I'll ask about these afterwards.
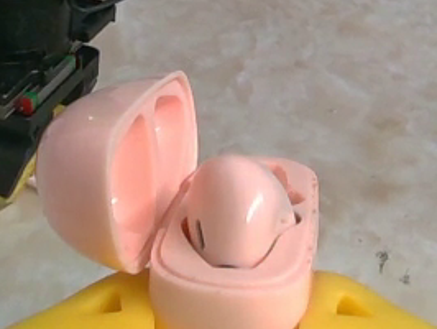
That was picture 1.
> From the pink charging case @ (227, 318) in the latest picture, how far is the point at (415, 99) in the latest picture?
17.1in.
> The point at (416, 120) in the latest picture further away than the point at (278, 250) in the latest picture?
Yes.
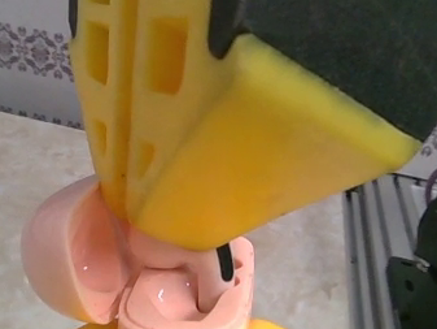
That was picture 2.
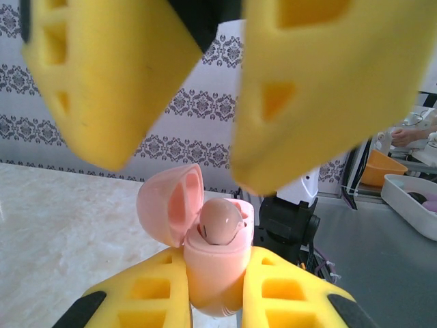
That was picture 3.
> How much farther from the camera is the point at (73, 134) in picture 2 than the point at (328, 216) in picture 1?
12.1in.
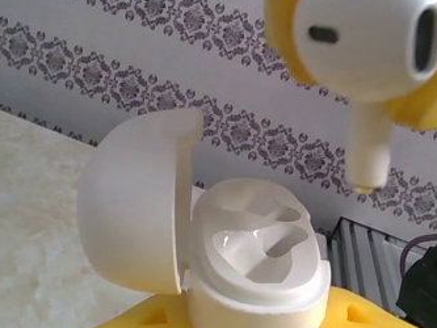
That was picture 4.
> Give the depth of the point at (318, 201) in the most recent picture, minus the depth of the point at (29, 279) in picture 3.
16.0in.
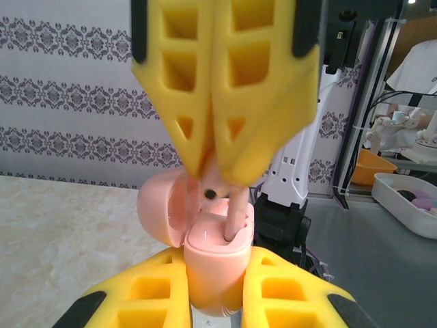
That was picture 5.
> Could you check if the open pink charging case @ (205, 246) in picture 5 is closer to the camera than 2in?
No.
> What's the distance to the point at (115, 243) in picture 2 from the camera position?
3.4in.
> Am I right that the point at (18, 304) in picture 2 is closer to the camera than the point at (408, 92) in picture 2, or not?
No.
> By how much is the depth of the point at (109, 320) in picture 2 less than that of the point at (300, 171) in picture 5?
11.5in.
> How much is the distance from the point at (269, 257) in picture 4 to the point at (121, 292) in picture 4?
17.4in.
